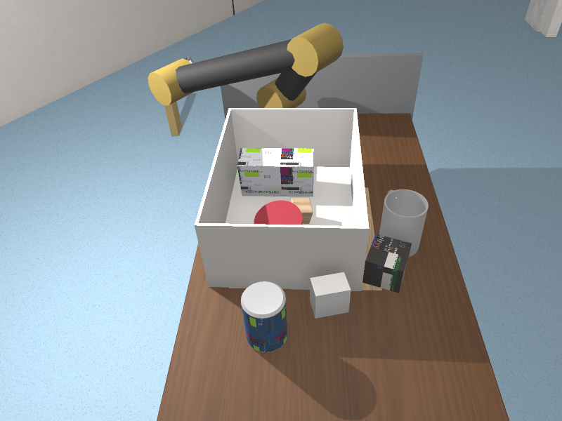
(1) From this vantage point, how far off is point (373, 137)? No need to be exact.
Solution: Approx. 128 cm.
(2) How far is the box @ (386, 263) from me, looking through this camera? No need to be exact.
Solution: Approx. 86 cm.
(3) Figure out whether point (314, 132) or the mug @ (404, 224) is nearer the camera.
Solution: The mug @ (404, 224).
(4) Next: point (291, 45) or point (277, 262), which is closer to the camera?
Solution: Point (277, 262).
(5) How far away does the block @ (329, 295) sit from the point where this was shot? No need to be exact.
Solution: Approx. 81 cm.
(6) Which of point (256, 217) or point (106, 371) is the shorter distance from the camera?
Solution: Point (256, 217).
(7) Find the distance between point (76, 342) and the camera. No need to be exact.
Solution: Approx. 156 cm.
